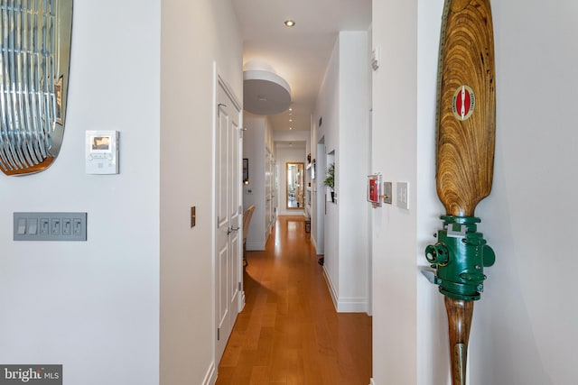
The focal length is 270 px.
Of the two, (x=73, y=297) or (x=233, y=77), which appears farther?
(x=233, y=77)

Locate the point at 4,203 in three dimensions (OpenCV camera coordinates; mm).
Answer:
(-1196, 46, 1133)

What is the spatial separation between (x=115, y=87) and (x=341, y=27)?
8.53 ft

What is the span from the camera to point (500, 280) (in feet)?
3.05

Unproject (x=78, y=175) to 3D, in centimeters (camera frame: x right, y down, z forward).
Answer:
(-88, -7, 112)

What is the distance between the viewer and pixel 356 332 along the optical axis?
254 centimetres

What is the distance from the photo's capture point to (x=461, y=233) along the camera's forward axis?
2.99 ft

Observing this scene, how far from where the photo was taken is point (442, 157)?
101 cm

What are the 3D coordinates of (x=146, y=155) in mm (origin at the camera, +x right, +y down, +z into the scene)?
(-578, -151, 1094)

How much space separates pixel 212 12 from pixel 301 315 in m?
2.81

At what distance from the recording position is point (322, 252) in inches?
213

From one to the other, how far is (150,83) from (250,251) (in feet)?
15.6

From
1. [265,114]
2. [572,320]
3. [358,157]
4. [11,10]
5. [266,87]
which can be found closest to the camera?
[572,320]

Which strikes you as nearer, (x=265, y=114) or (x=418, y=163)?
(x=418, y=163)

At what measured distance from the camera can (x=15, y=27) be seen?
109cm

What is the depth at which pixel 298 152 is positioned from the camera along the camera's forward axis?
39.2ft

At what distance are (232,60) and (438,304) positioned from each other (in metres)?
2.47

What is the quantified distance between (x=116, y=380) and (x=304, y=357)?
4.71 ft

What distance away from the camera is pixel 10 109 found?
1.10m

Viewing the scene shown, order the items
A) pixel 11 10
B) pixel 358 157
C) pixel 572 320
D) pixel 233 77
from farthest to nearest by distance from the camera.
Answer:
pixel 358 157 → pixel 233 77 → pixel 11 10 → pixel 572 320

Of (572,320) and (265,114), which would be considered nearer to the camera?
(572,320)

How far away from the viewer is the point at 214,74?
1881mm

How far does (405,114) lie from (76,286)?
1.63 m
